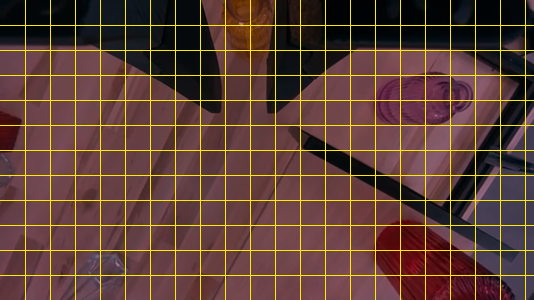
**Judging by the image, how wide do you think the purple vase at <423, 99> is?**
Looks like 6.0 cm.

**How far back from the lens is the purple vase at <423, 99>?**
It's about 28.7 cm away.

